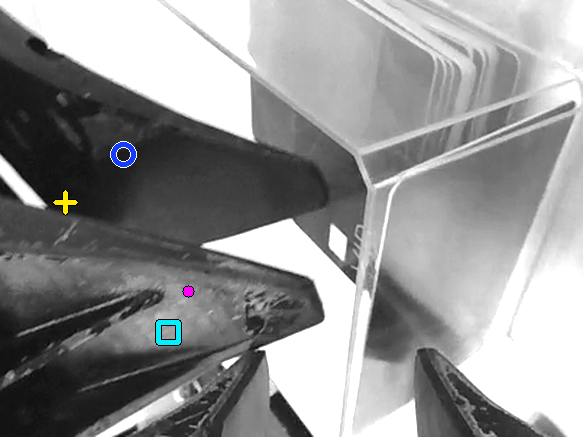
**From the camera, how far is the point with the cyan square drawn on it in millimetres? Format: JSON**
{"estimate_mm": 141}

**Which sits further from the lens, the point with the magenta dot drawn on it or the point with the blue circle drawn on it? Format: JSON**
{"estimate": "point with the blue circle drawn on it"}

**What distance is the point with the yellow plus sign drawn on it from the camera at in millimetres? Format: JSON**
{"estimate_mm": 183}

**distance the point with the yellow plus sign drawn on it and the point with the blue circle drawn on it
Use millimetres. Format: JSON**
{"estimate_mm": 25}

